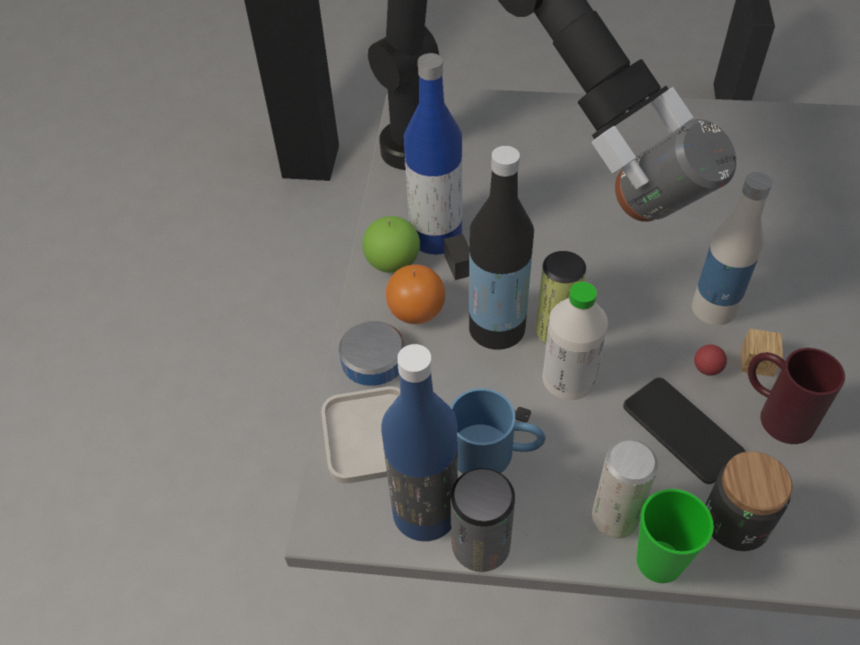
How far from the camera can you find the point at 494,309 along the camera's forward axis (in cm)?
110.4

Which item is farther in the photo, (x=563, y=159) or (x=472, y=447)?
(x=563, y=159)

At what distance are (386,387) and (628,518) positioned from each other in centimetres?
34.0

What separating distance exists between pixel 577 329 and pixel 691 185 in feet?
0.667

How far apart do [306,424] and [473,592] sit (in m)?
0.543

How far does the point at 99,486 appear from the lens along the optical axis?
194.2cm

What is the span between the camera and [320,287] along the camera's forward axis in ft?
7.488

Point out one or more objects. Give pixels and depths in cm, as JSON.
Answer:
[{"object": "bottle", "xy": [434, 162], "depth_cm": 114.1}, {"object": "mug", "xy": [487, 425], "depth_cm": 109.1}]

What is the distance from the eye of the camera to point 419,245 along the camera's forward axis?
48.95 inches

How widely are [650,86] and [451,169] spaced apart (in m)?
0.287

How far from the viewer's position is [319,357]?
2142 mm

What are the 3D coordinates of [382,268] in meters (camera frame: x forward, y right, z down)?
(1.224, -0.065, -0.075)

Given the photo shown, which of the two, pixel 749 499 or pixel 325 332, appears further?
pixel 325 332

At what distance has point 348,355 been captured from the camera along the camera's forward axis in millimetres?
1126

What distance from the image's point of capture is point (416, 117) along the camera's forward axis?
1.121m

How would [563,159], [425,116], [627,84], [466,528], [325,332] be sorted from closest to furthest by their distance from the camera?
1. [466,528]
2. [627,84]
3. [425,116]
4. [563,159]
5. [325,332]

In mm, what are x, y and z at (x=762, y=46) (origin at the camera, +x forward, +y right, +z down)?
(2343, 879, -730)

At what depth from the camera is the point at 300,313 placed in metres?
2.229
